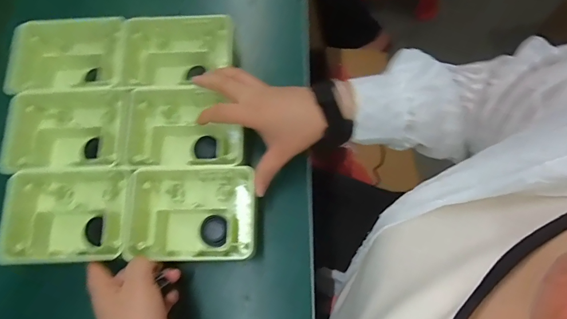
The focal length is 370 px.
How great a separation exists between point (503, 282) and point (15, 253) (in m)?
0.48

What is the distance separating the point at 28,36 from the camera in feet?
1.63

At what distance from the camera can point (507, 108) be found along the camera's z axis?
35.7 cm

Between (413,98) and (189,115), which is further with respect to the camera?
(189,115)

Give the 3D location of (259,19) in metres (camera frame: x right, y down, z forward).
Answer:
(-0.036, -0.209, 0.558)

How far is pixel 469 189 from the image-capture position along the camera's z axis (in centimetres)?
27.0

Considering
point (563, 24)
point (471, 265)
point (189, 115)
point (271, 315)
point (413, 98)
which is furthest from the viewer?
point (563, 24)

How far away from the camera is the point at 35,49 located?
1.672 feet

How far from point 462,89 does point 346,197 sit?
319 millimetres

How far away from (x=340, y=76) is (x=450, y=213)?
2.437 ft

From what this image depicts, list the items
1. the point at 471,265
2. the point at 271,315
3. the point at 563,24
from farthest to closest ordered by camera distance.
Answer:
the point at 563,24 > the point at 271,315 > the point at 471,265

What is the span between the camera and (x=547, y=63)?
0.34m

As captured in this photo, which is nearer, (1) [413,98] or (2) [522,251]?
(2) [522,251]

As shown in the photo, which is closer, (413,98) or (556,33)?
(413,98)

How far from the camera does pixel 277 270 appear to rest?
45.1cm

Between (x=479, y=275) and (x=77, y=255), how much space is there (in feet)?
1.30

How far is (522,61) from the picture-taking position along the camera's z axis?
0.36 metres

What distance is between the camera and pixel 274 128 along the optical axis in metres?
0.41

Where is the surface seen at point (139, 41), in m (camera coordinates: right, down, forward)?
(-0.196, -0.161, 0.509)

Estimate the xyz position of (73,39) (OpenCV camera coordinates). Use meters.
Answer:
(-0.286, -0.164, 0.510)

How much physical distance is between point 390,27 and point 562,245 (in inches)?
53.57

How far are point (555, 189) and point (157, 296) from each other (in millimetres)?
337

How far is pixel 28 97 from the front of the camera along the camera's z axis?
0.47 m
